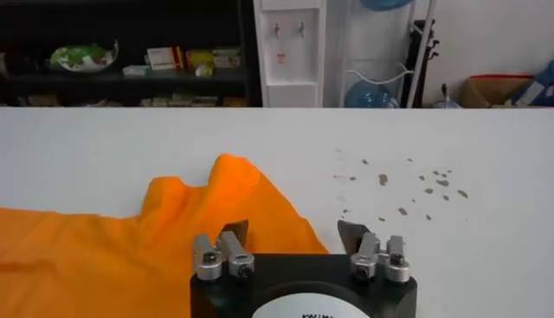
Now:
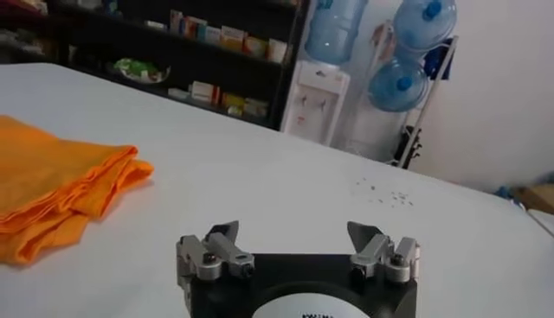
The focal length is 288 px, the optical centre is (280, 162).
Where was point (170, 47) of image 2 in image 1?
[106, 17]
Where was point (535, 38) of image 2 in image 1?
out of view
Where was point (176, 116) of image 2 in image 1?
[44, 141]
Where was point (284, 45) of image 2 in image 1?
out of view
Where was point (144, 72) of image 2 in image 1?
[86, 58]
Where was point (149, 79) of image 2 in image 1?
[97, 65]
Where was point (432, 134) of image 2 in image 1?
[453, 21]
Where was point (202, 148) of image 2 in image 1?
[63, 203]
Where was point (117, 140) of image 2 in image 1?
out of view
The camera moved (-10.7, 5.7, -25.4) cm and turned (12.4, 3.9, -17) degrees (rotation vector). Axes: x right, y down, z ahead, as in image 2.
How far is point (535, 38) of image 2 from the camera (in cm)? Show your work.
Same point in image 1: out of view, so can't triangulate
Depth: about 156.2 cm
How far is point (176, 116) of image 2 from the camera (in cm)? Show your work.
Same point in image 1: (44, 141)
Lens distortion: small
Without the rotation = (44, 141) rotated by (-12.4, -3.9, 17) degrees = (23, 129)
Parallax in x = 23 - 176 = -153 px
Pixels from centre = 23 - 280 = -257 px
Depth = (focal length * move right - pixels from centre * move ahead) / parallax = (288 * (-10.7) - (-257) * (-25.4)) / (-153) = (-3081.6 - 6527.8) / (-153) = -9609.4 / (-153) = 62.8 cm
